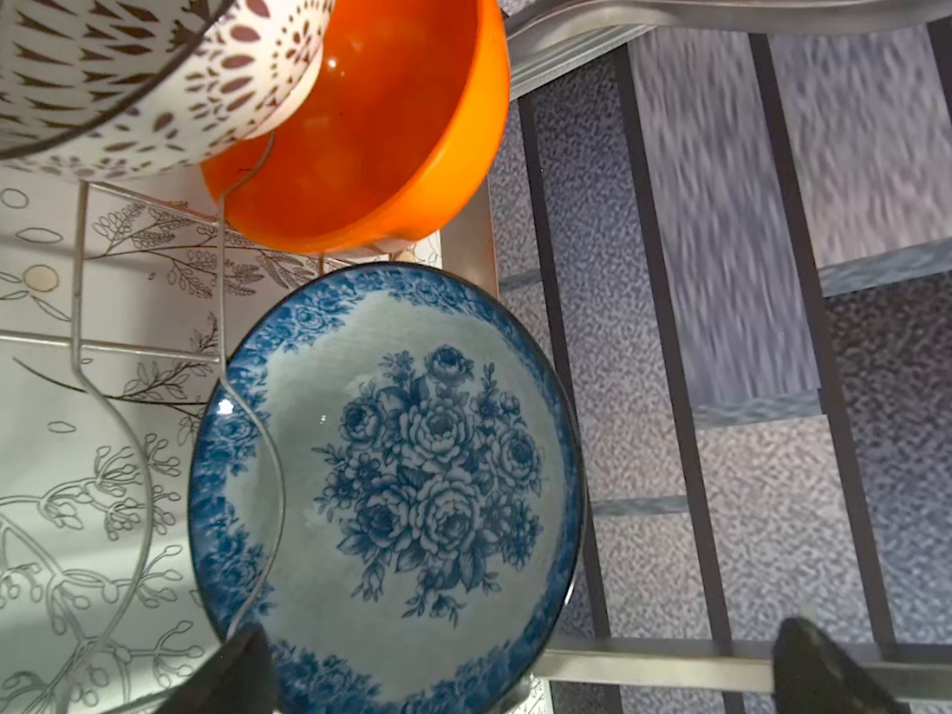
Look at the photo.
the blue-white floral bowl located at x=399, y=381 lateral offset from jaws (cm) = left by 4
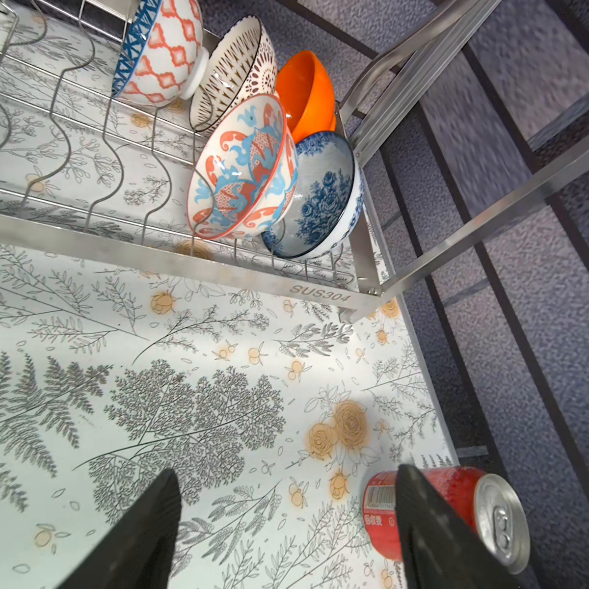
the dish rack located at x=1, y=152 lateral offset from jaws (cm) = left by 24
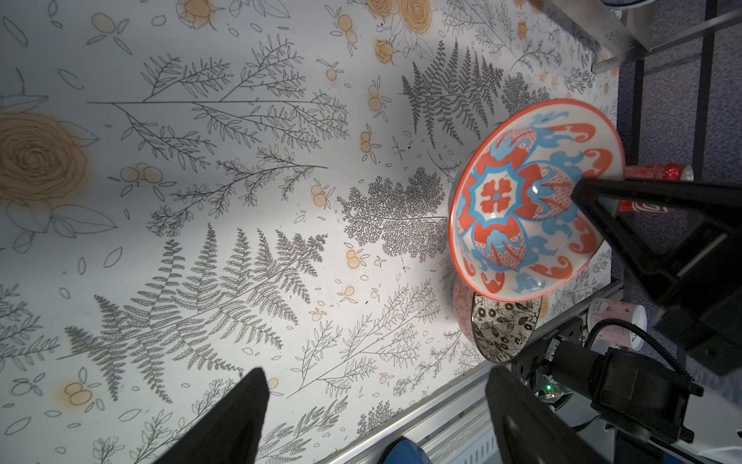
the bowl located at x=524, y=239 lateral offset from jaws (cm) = right by 11
